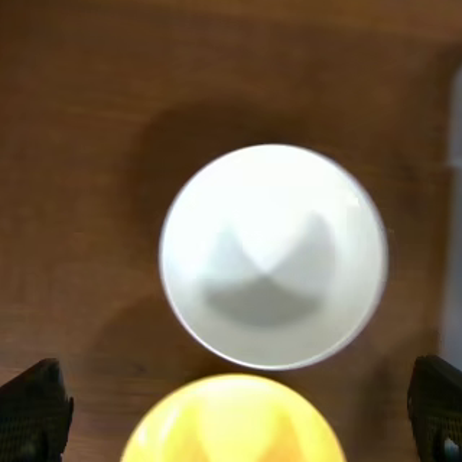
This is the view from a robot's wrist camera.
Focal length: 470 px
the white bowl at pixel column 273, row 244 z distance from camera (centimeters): 30
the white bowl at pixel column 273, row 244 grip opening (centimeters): 12
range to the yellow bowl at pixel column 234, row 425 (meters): 0.29
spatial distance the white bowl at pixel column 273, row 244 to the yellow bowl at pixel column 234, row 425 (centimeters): 11
